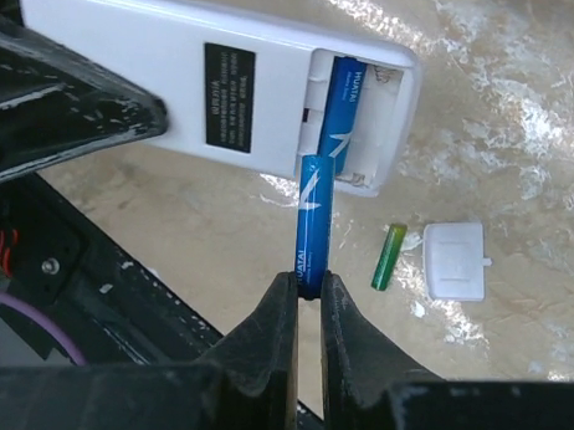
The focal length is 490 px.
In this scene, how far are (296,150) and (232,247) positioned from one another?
19.7cm

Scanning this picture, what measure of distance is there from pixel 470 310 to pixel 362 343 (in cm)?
23.4

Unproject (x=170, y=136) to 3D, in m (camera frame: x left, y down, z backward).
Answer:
(0.041, -0.028, -0.178)

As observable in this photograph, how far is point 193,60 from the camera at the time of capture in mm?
158

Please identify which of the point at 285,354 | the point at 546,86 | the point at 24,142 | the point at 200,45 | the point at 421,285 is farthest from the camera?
the point at 421,285

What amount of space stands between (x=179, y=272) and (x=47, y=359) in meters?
0.154

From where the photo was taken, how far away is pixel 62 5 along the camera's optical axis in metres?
0.159

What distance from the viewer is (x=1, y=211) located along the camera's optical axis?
40.8 cm

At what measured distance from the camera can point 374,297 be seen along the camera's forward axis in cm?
32.0

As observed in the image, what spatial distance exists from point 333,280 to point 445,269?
186 millimetres

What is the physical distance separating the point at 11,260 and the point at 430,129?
35.5 centimetres

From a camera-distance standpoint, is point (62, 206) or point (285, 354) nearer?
point (285, 354)

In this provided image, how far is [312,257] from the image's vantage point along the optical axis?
0.143 metres

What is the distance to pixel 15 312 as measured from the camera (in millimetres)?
433

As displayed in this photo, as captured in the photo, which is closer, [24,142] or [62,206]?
[24,142]

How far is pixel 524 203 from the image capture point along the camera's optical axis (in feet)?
0.920

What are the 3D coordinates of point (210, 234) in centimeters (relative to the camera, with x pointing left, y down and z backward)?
(5.6, 1.4, -36.3)

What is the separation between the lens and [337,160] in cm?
17.0

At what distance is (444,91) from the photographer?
0.961 ft

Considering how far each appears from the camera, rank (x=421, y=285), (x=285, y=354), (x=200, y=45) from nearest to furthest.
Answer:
(x=285, y=354) → (x=200, y=45) → (x=421, y=285)

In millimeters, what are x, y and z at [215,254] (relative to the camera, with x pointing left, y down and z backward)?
(52, 29, -362)

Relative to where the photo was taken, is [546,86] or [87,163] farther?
[87,163]

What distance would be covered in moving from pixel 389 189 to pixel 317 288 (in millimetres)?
182
